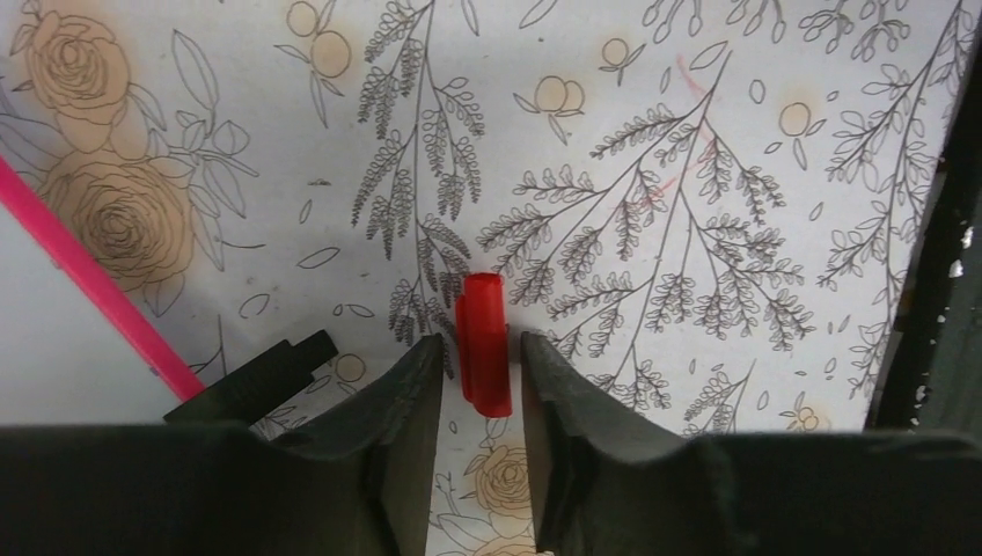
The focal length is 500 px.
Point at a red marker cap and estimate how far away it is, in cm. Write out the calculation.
Pixel: (482, 330)
Opposite edges: (459, 347), (506, 344)
Apparent size = √((506 − 459)² + (347 − 344)²) = 47 px
True size ≈ 1.4 cm
Depth = focal length × true size / apparent size = 500 × 1.4 / 47 = 14.9 cm
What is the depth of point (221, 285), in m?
0.146
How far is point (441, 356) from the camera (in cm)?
12.9
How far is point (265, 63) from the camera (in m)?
0.132
